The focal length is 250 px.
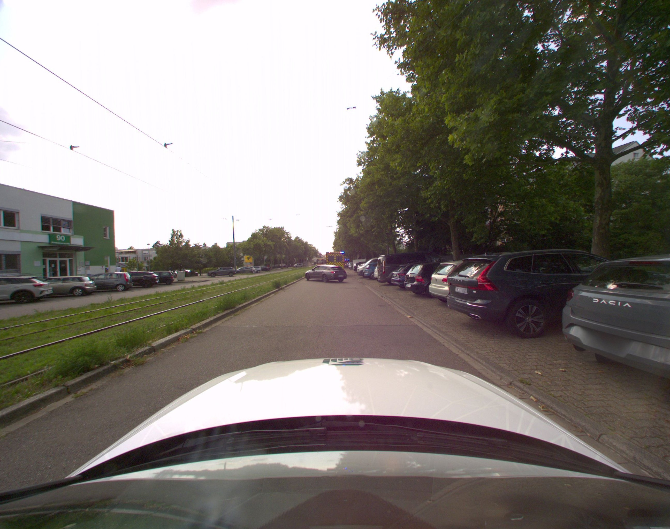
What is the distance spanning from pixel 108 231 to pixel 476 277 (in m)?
42.8

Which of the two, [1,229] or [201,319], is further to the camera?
[1,229]

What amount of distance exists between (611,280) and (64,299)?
80.4ft

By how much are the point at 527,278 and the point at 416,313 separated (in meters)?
3.25

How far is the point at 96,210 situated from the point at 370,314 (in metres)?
39.6

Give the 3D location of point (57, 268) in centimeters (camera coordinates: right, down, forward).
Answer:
(-3332, 64, 2964)

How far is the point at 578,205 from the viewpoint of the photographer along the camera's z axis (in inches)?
638

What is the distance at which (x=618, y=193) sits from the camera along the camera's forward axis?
962 inches

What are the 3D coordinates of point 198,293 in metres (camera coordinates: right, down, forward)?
(-7.24, 1.56, 12.85)

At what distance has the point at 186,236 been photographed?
1698 inches

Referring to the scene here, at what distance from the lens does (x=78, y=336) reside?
564 cm

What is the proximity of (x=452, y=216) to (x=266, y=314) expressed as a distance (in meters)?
16.9

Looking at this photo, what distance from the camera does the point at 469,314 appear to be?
204 inches

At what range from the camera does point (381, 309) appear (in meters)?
8.50

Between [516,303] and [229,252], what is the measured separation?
65271 millimetres

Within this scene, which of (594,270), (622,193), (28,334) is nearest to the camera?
(594,270)

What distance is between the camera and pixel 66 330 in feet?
21.0

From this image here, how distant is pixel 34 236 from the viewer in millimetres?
24335

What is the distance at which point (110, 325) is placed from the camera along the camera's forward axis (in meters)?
6.81

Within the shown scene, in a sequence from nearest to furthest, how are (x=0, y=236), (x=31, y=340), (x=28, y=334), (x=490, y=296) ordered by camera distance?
(x=490, y=296)
(x=31, y=340)
(x=28, y=334)
(x=0, y=236)

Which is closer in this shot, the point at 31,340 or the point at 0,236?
the point at 31,340

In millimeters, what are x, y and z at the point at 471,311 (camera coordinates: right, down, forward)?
(2708, 974, 5135)

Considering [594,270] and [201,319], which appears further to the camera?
[201,319]
